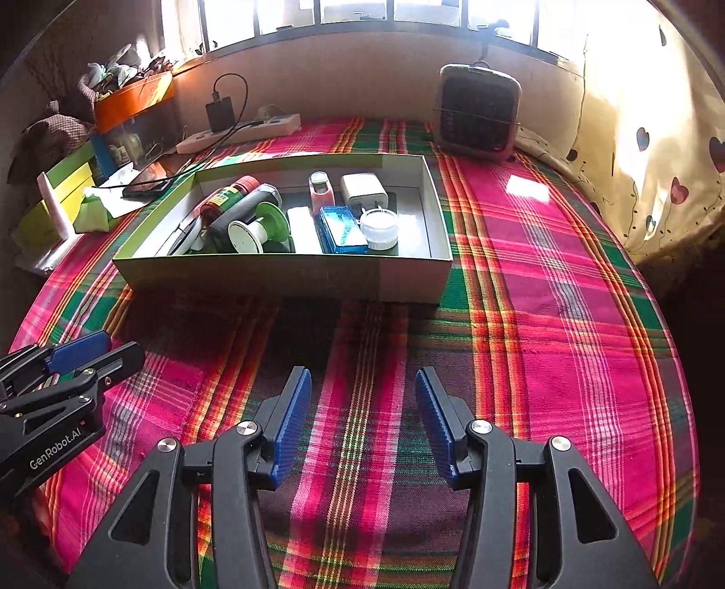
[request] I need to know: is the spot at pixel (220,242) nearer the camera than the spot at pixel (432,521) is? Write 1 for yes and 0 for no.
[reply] 0
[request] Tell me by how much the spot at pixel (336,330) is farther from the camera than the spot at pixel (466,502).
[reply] By about 2.4 in.
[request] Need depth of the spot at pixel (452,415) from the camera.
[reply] I'd say 3.2 in.
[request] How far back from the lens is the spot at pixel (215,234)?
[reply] The spot at pixel (215,234) sits about 7.0 in away.
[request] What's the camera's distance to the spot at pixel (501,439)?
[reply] About 2.7 in.
